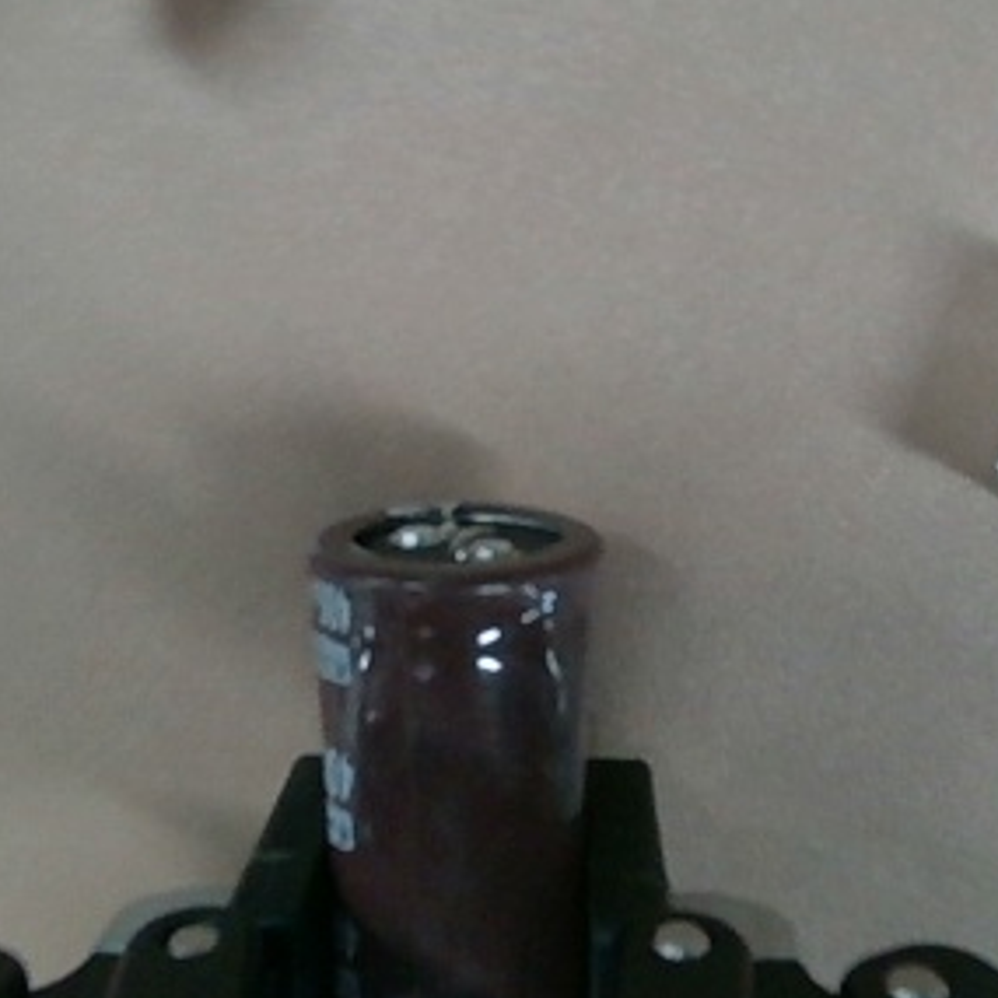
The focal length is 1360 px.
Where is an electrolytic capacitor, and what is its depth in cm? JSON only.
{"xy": [446, 817], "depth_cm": 13.2}
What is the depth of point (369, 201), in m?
0.155
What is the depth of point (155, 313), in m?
0.157
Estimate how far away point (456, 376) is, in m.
0.158
